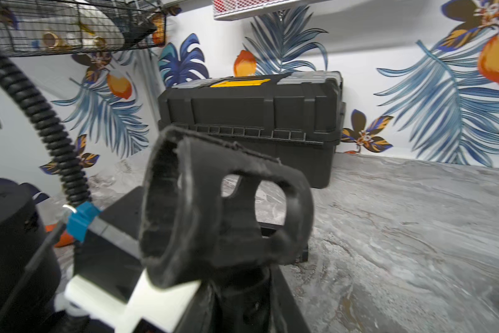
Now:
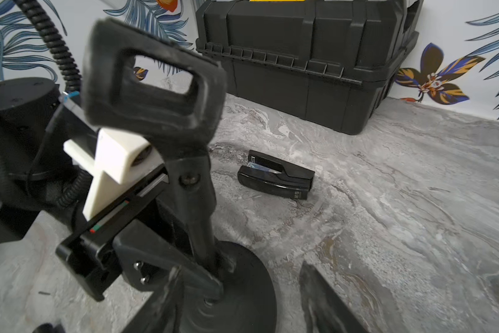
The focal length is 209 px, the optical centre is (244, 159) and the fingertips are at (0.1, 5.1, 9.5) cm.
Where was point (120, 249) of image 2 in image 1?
out of view
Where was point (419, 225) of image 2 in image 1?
[412, 260]
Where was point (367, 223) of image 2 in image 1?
[371, 271]
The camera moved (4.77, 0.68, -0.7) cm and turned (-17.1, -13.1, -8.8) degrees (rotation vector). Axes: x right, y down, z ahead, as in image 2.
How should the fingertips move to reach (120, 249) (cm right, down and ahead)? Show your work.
Same point in image 1: out of view, so can't triangulate
Estimated depth ≈ 13.9 cm
Right of the camera ≈ -8.2 cm
Down from the camera ≈ 5.6 cm
Offset = (right, down, depth) - fingertips = (-8.2, 5.6, 13.9) - (0.1, 5.1, 9.5) = (-8.3, 0.5, 4.4) cm
Between the fingers? no
